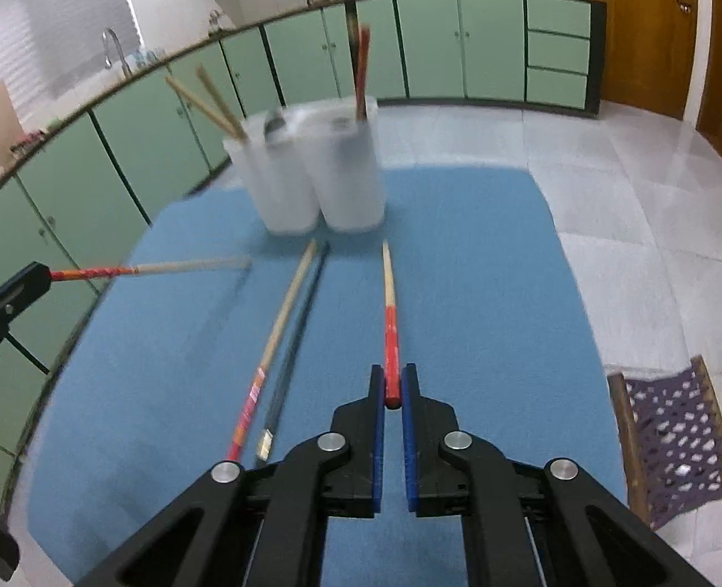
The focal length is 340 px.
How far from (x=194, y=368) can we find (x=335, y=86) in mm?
2209

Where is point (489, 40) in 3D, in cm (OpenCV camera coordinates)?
(67.3, -139.4, 140.5)

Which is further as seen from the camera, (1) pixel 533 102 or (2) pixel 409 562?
(1) pixel 533 102

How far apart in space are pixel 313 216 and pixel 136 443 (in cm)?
29.4

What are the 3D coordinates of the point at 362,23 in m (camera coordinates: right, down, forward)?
(-0.030, -1.583, 1.557)

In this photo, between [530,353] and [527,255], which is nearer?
[530,353]

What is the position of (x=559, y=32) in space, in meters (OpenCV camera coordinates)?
(1.019, -1.400, 1.191)

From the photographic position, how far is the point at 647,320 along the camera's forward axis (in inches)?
27.40

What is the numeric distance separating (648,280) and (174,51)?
2823 millimetres

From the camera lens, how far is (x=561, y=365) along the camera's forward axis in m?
0.212

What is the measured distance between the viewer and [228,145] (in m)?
0.293

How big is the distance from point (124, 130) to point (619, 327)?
77.78 inches

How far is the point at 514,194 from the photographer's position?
0.348m

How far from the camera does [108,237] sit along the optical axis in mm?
1204

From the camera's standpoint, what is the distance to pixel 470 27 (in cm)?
138.4

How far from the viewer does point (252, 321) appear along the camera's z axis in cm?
30.2

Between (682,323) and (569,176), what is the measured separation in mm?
774

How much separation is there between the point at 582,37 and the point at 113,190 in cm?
244.0

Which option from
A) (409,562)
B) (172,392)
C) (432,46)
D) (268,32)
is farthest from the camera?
(268,32)

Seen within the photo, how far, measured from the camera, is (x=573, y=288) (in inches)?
9.88

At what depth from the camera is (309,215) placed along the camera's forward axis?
0.361m

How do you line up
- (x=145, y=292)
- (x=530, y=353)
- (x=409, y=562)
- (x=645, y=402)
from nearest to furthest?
(x=409, y=562) < (x=530, y=353) < (x=145, y=292) < (x=645, y=402)

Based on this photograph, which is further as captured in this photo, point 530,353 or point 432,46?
point 432,46
